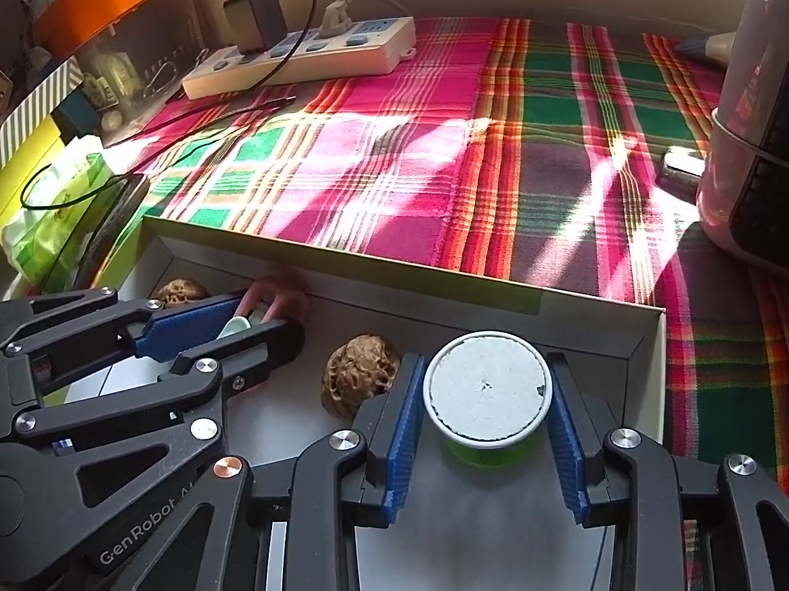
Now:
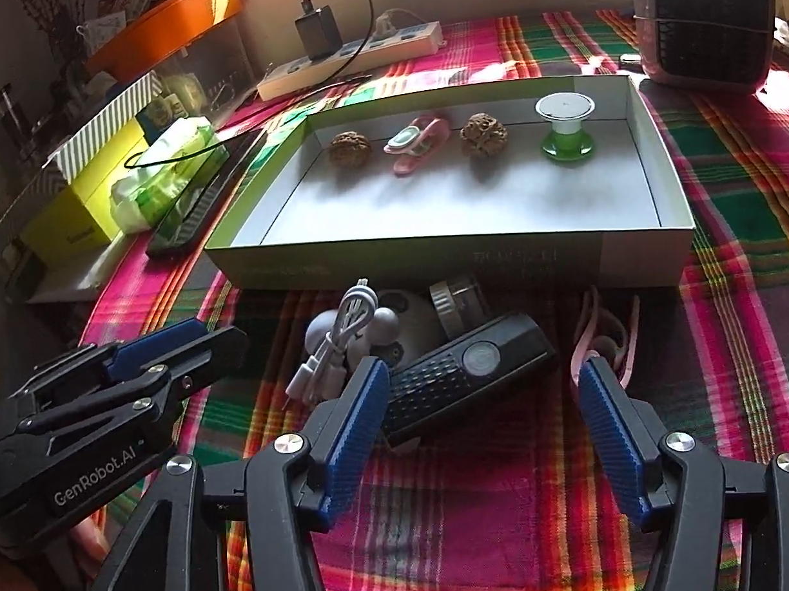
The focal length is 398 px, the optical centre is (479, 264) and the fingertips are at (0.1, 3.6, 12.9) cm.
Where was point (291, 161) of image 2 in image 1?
[120, 293]
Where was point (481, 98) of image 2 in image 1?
[373, 277]
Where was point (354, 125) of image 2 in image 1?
[200, 249]
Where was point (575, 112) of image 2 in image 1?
[505, 427]
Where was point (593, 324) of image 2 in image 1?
out of view
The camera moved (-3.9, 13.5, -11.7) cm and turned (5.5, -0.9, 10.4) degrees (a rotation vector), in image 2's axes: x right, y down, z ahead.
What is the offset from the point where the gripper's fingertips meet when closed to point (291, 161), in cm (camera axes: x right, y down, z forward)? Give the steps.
In image 1: (120, 293)
Lens distortion: too large to triangulate
Depth by eye: about 25.7 cm
Right of the camera: about -13.6 cm
Down from the camera: about -7.4 cm
Offset = (right, down, depth) - fingertips = (-13.6, -7.4, 25.7) - (0.1, 3.6, 12.9) = (-13.7, -11.0, 12.8) cm
Between the fingers? no
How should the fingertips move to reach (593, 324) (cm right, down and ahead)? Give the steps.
In image 1: out of view, so can't triangulate
Depth by eye: about 13.8 cm
Right of the camera = (x - centre x) * depth / focal length = (593 - 479) * 13.8 / 398 = 4.0 cm
Down from the camera = (y - centre y) * depth / focal length = (324 - 264) * 13.8 / 398 = 2.1 cm
Offset = (right, down, depth) - fingertips = (4.0, 2.1, 13.8) - (0.1, 3.6, 12.9) = (3.9, -1.5, 0.9) cm
Between the fingers? maybe
